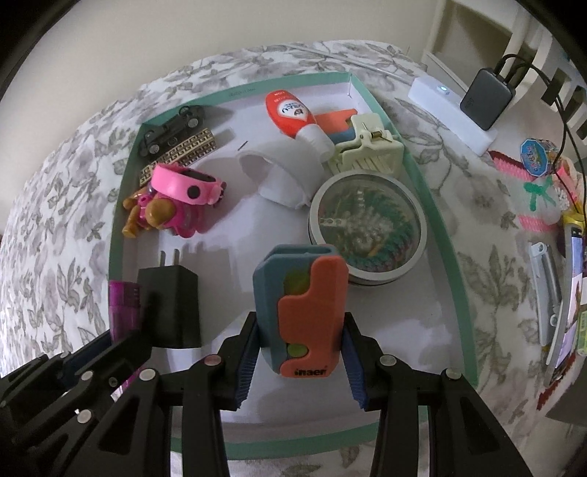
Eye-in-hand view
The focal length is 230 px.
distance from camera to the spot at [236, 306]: 138 millimetres
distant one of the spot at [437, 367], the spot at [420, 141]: the spot at [420, 141]
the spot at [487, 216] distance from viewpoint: 149 millimetres
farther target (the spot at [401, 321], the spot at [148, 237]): the spot at [148, 237]
